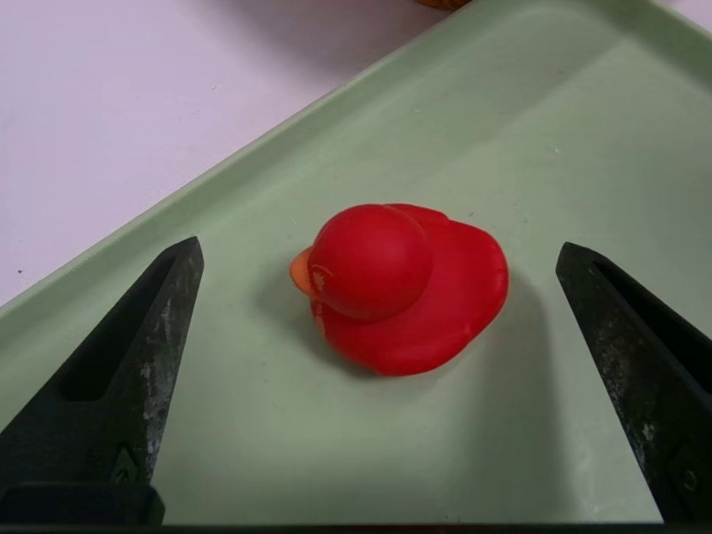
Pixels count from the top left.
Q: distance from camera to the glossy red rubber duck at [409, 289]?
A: 10.7 centimetres
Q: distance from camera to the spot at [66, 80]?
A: 17.7 centimetres
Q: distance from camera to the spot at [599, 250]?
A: 14.7 centimetres
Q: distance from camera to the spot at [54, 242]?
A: 15.0 centimetres
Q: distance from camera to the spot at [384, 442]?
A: 12.5 centimetres
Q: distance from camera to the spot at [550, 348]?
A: 13.5 centimetres
